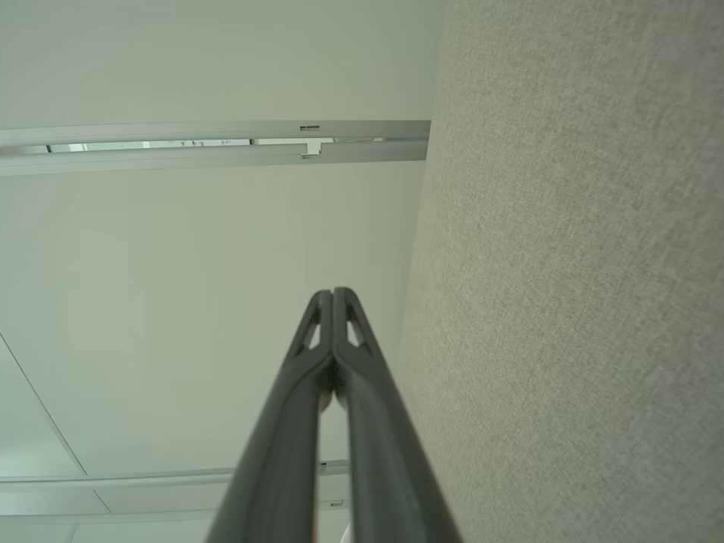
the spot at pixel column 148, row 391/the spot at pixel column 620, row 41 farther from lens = The spot at pixel column 148, row 391.
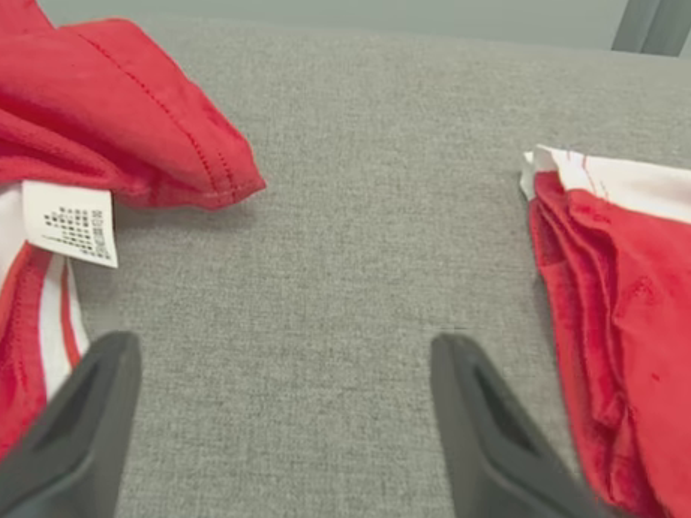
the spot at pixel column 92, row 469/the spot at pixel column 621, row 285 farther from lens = The spot at pixel column 621, row 285.
